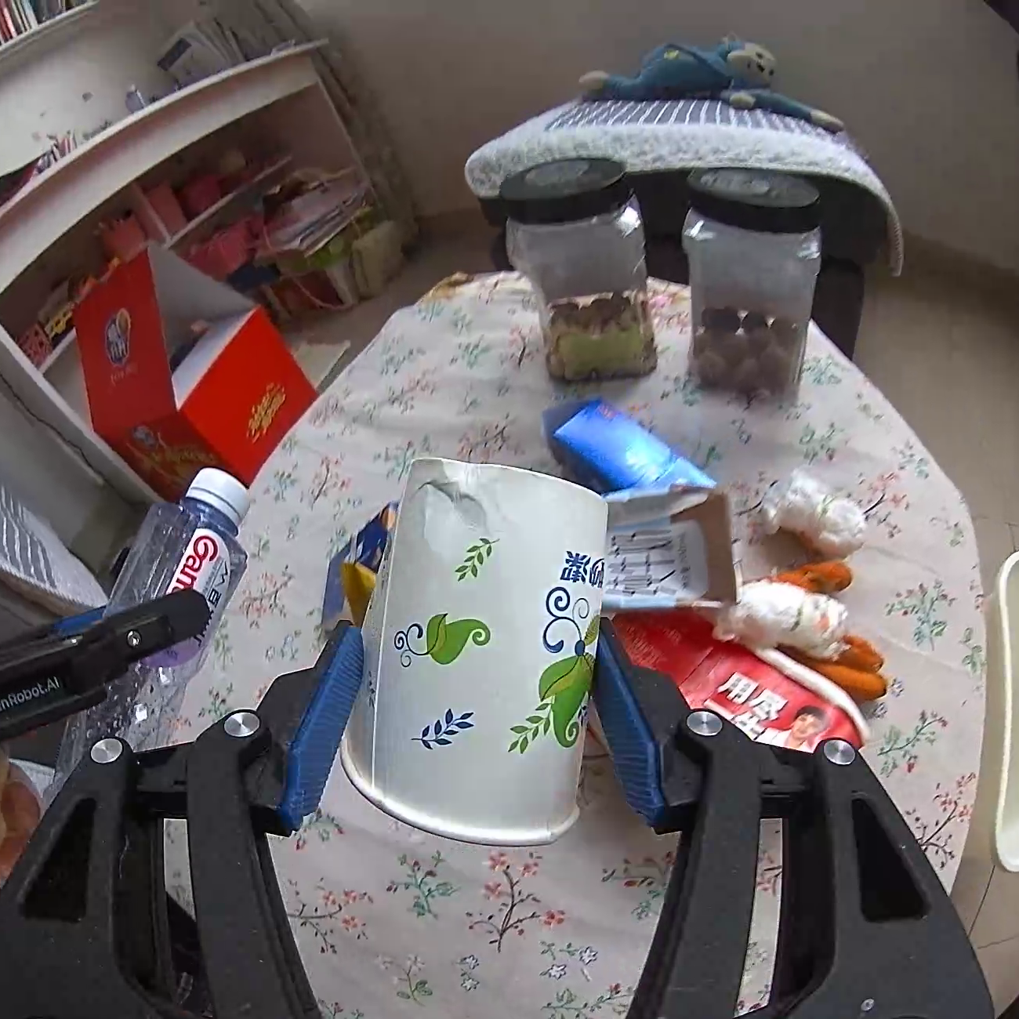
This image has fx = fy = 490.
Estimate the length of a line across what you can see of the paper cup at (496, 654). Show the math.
True size ≈ 5.3 cm
Edge pixels: (365, 640), (592, 665)
Size in pixels = sqrt((592 - 365)^2 + (665 - 640)^2) = 228 px
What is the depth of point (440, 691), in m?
0.10
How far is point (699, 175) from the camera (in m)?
0.23
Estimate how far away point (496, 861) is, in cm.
19.8
